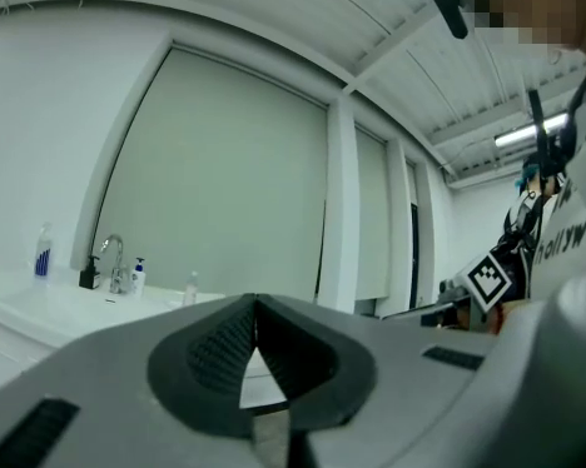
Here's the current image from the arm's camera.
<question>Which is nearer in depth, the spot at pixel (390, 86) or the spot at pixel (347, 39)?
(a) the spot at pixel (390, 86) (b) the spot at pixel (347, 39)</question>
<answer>(b)</answer>
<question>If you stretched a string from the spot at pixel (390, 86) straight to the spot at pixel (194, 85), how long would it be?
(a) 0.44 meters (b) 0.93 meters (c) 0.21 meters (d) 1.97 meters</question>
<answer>(d)</answer>
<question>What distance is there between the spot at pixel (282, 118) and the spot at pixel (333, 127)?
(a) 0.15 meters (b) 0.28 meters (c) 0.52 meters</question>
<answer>(c)</answer>
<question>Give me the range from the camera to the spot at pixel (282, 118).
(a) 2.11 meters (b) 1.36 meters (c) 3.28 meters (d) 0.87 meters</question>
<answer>(b)</answer>
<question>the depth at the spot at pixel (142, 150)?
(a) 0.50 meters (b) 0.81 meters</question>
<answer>(b)</answer>
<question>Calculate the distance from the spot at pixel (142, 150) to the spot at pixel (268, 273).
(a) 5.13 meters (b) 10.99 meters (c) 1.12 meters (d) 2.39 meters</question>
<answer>(c)</answer>
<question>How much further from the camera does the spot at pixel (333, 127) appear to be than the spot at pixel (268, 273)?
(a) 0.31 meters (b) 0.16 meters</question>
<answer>(a)</answer>
